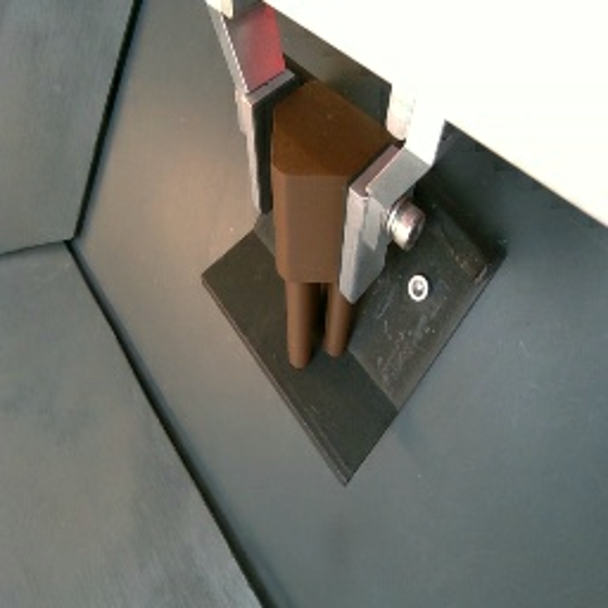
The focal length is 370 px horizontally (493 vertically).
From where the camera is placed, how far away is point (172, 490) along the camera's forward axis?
277mm

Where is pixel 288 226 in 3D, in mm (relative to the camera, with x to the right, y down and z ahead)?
(-3, -20, 127)

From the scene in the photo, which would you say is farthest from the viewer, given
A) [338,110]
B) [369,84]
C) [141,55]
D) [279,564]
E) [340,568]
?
[141,55]

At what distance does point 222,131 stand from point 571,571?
10.26 inches

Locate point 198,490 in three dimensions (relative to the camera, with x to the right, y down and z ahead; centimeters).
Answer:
(-7.5, 10.6, 28.0)

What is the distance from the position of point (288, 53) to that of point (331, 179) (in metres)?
0.133

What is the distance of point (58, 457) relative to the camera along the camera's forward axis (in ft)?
0.942

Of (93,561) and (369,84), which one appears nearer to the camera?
(369,84)

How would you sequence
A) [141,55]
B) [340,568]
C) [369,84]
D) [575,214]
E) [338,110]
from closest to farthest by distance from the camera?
[338,110] < [575,214] < [369,84] < [340,568] < [141,55]

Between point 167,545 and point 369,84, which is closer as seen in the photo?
point 369,84

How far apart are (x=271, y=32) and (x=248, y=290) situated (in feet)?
0.367

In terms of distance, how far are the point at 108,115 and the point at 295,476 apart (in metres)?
0.271

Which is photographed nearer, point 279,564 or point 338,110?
point 338,110

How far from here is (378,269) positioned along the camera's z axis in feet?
0.448

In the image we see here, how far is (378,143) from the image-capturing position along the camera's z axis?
0.391 feet

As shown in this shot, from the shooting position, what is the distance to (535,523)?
169mm

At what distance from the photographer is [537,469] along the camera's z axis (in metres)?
0.167

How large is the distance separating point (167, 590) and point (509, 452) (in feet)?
0.748

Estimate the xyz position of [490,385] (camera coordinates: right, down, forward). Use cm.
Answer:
(9.1, 2.9, 17.4)

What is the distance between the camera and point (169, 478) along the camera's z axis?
0.280m

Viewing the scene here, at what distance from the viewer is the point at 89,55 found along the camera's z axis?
288mm

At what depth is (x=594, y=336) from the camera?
0.498 feet

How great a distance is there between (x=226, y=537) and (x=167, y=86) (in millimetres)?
254
